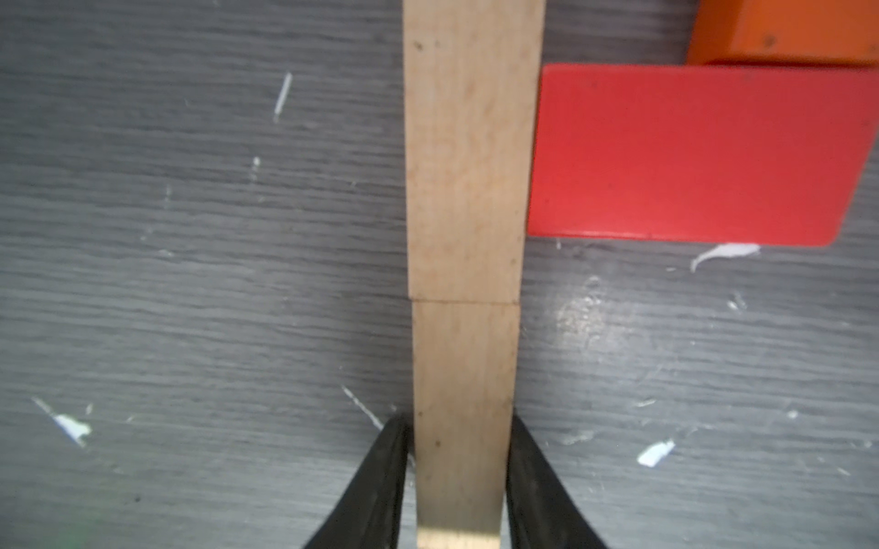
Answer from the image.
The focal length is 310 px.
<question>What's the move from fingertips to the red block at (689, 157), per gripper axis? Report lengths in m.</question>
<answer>right: 0.044 m / up: 0.079 m / back: 0.004 m</answer>
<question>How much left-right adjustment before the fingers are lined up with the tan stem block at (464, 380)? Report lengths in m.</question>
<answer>right: 0.004 m</answer>
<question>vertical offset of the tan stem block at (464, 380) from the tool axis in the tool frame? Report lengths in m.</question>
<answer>up: 0.034 m</answer>
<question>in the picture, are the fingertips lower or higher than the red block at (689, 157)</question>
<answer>lower</answer>
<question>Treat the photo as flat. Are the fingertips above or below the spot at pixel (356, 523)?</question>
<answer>above</answer>
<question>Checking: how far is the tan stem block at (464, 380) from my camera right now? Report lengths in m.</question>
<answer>0.070 m</answer>
